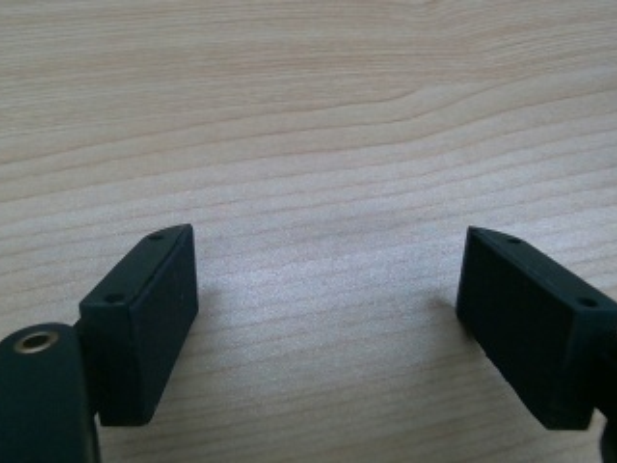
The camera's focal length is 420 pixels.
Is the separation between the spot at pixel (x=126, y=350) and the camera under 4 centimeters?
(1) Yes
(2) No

(2) No

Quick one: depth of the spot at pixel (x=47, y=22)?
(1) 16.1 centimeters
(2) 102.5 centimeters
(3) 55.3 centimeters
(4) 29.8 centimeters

(1) 16.1 centimeters

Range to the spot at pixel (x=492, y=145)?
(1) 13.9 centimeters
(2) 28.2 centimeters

(1) 13.9 centimeters

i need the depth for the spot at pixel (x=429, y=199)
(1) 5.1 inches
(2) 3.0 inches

(1) 5.1 inches

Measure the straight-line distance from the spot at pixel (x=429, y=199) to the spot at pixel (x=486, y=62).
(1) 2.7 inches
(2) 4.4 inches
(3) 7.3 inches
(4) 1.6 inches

(1) 2.7 inches

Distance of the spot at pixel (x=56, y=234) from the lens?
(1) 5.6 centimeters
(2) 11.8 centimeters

(2) 11.8 centimeters

